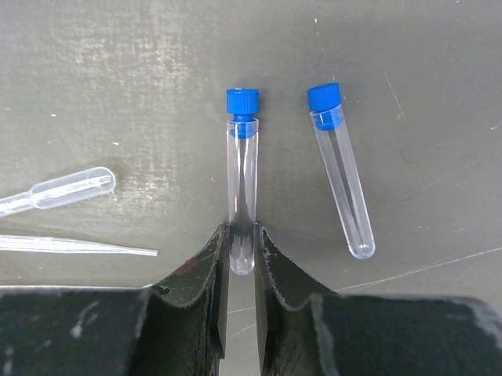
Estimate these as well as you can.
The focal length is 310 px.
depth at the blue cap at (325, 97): 4.7 inches
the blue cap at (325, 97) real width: 0.5 inches
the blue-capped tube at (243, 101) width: 0.5 inches
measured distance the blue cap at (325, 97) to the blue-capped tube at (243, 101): 1.3 inches
